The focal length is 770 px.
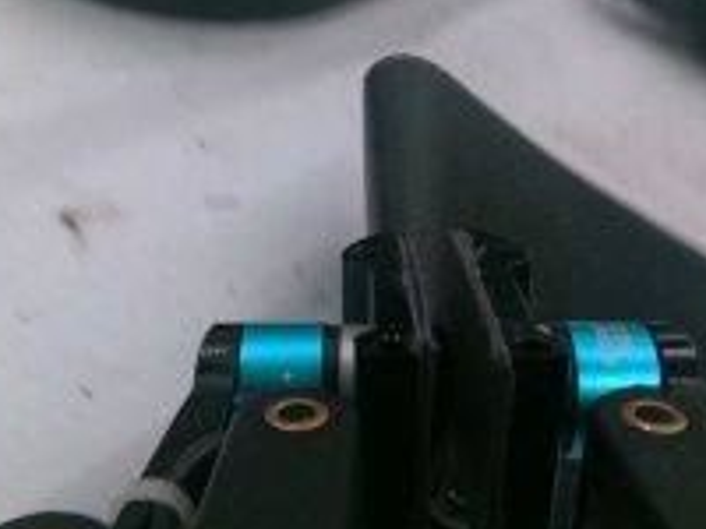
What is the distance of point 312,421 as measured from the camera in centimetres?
7.3

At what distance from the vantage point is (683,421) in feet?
0.235

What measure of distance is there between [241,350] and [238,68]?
14.7cm

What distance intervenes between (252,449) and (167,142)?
0.136 m

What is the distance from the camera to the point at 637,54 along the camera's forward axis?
0.287 m

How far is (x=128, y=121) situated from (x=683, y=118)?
0.607ft

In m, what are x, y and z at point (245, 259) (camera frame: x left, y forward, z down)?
(0.024, 0.172, -0.001)

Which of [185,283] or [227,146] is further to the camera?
[227,146]

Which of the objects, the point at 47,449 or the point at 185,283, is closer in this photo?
the point at 47,449

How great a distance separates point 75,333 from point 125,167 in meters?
0.049

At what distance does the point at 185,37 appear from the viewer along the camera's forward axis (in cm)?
22.0

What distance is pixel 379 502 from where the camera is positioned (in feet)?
0.280

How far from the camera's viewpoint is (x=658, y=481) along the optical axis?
0.063 m

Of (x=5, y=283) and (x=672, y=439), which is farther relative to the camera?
(x=5, y=283)

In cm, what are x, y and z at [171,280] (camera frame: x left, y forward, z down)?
(3.9, 16.3, 0.3)

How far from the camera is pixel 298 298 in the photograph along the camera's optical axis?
0.168m

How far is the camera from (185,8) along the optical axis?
0.725ft

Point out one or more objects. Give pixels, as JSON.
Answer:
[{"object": "case", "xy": [566, 238]}]
